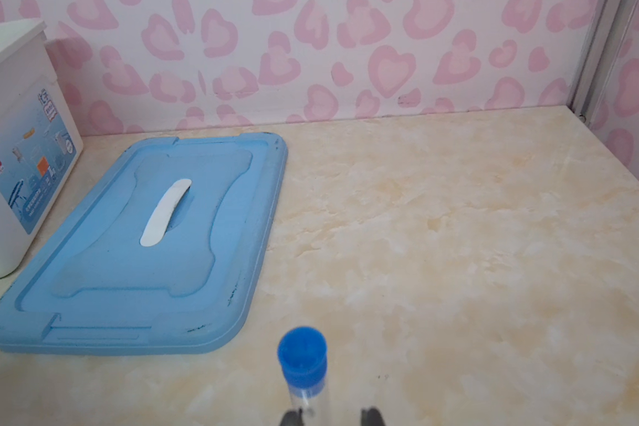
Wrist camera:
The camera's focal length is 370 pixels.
the blue lid near (x=303, y=347) width across = 15 millimeters
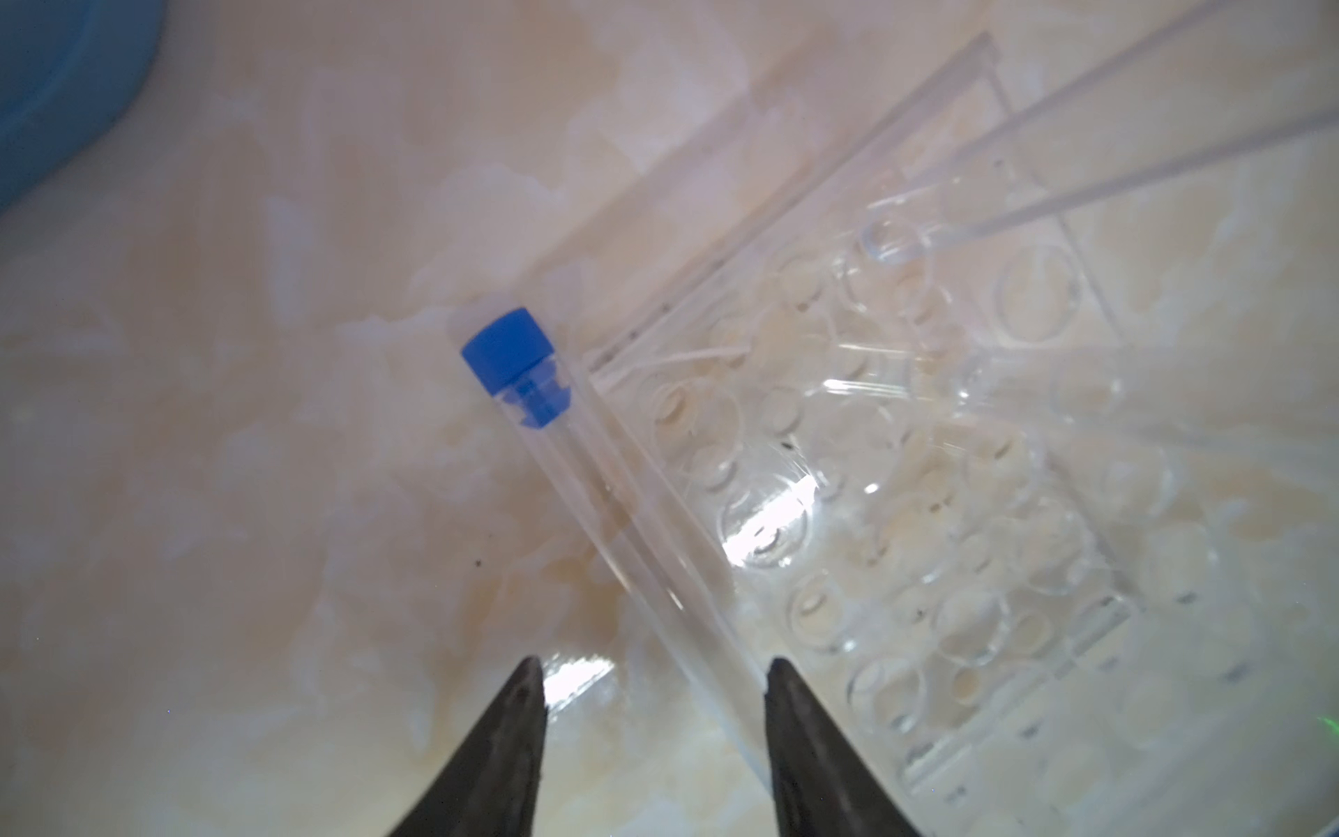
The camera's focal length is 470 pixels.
the blue cap near (x=509, y=347) width across = 12 millimeters
